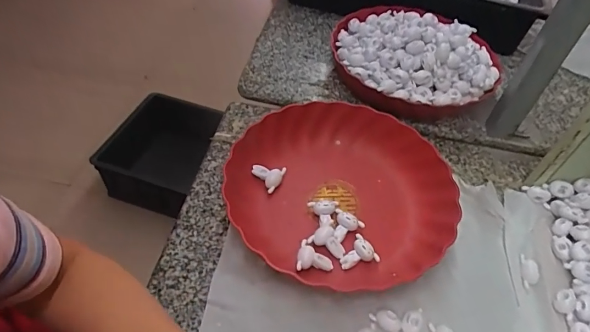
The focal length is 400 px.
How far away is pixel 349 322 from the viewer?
0.368 meters

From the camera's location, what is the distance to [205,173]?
0.473 m

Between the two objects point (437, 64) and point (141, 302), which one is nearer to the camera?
point (141, 302)

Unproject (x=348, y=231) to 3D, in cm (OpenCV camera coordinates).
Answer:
(5.8, 7.1, 42.5)

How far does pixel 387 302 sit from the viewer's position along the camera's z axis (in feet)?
1.240

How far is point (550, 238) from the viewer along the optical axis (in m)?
0.430

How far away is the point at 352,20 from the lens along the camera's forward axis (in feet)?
2.080

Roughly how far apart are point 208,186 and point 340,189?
0.156 meters

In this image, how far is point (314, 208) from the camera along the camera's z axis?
0.439 meters

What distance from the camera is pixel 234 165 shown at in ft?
1.466

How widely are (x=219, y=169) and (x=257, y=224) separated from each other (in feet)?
0.293

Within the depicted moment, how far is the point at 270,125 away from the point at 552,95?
47.1 cm

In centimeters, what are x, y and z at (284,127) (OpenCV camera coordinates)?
(-1.3, -4.7, 48.9)

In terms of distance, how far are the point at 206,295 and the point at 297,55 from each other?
1.353ft

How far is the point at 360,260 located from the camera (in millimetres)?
406

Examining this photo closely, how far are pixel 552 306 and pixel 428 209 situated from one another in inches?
5.81

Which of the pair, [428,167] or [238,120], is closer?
[428,167]

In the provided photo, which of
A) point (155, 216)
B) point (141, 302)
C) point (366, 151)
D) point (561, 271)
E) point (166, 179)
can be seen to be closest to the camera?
point (141, 302)

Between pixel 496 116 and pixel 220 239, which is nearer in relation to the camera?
pixel 220 239

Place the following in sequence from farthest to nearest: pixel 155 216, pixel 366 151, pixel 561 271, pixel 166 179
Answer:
pixel 155 216 > pixel 166 179 > pixel 366 151 > pixel 561 271

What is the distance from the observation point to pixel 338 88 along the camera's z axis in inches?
23.48

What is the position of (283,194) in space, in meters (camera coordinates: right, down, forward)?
(-0.013, 0.033, 0.462)

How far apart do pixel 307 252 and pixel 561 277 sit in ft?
0.851
